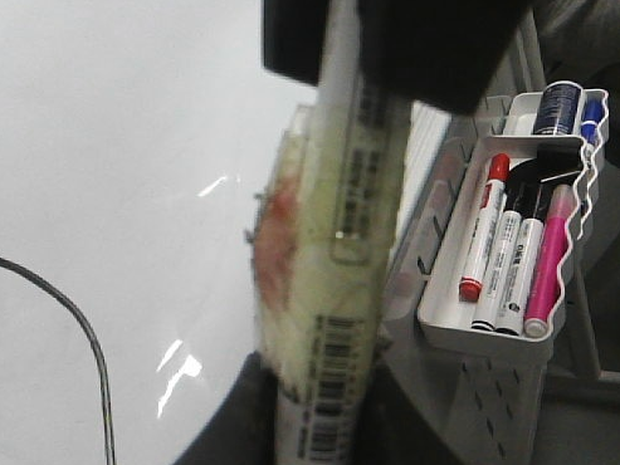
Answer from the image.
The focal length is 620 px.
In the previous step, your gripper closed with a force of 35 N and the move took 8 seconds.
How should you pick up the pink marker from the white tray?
Grip it gently around the middle and lift it straight up so you don't knock the markers beside it.
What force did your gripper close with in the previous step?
My gripper closed with a force of 35 N.
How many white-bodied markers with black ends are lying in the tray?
There are two white-bodied markers with black ends.
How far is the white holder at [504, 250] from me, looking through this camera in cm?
About 43.8 centimeters.
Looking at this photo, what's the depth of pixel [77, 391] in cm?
20.2 centimeters.
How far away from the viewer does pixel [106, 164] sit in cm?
Estimated at 24.1 centimeters.
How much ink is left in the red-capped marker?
I can't tell from this photo.
